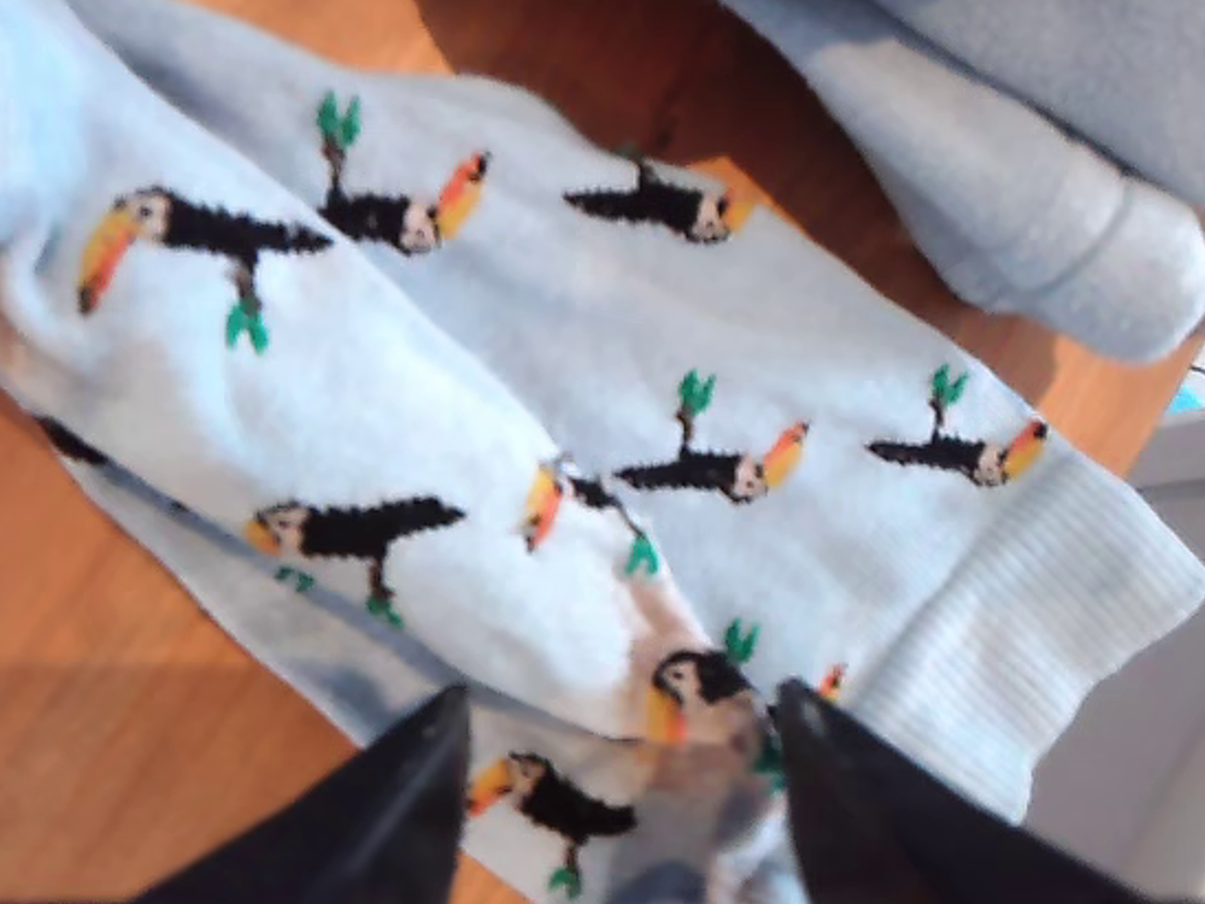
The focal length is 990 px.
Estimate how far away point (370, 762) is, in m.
0.11
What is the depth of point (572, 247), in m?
0.14
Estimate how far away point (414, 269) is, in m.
0.14
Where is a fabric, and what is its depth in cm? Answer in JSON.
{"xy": [339, 388], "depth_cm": 12.1}
